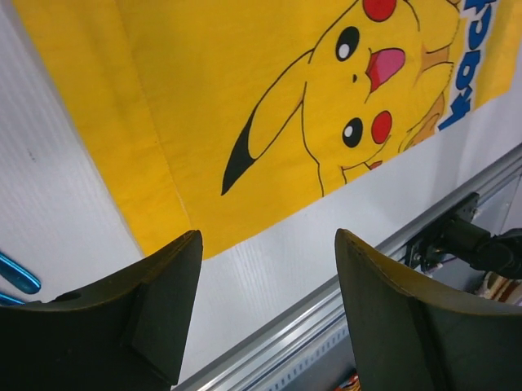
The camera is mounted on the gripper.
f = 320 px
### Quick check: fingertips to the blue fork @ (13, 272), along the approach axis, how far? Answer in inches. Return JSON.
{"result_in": 0.2}

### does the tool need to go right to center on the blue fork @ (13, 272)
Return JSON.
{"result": false}

